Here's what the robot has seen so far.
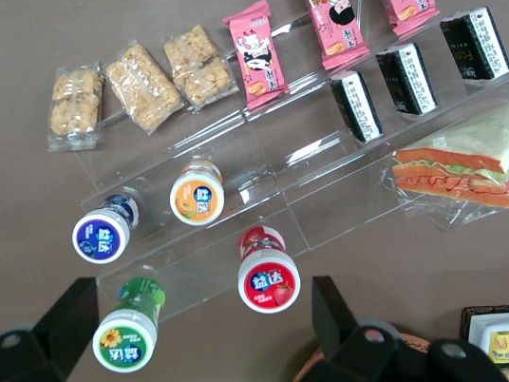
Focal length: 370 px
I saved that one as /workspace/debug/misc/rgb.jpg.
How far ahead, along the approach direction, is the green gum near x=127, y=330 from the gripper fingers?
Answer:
15.5 centimetres.
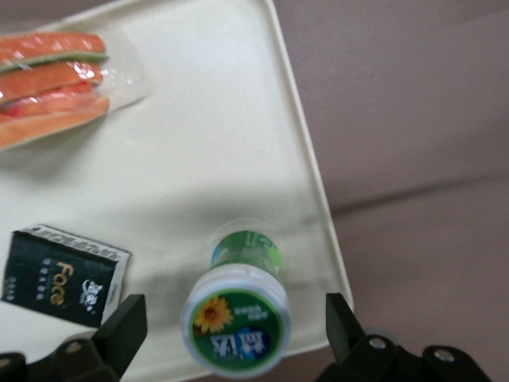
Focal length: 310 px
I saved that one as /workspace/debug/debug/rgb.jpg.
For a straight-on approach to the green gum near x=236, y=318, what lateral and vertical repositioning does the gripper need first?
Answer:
I'd say 0.0 centimetres to the left and 0.5 centimetres down.
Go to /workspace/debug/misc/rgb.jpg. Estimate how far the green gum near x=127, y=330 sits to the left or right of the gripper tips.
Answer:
8.4 centimetres to the left, approximately.
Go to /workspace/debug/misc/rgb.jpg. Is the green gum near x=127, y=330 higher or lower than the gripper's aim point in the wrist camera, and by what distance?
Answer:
The green gum near x=127, y=330 is 12.5 centimetres down.
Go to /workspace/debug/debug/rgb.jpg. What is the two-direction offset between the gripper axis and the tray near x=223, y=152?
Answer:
The move is 1.5 centimetres to the left and 7.2 centimetres up.
